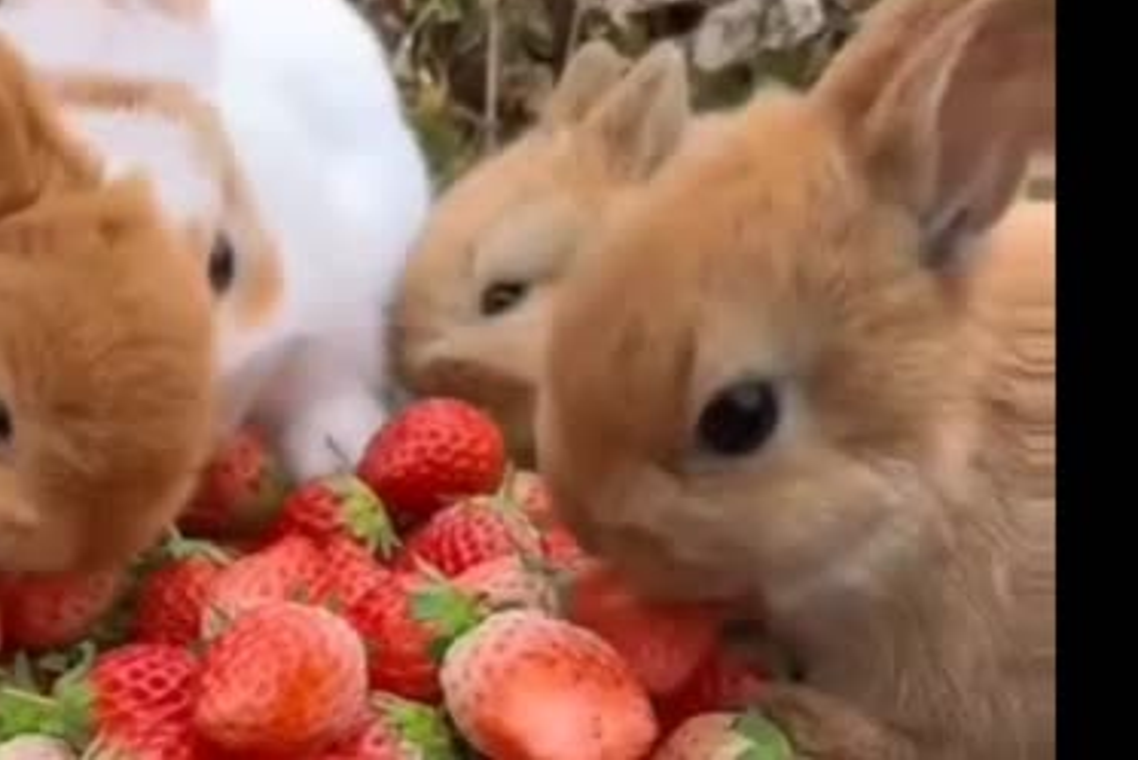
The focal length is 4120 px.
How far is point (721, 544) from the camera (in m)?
0.69
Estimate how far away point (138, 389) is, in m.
0.72
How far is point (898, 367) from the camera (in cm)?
69.9
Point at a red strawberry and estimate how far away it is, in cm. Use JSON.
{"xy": [645, 630], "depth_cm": 72.6}
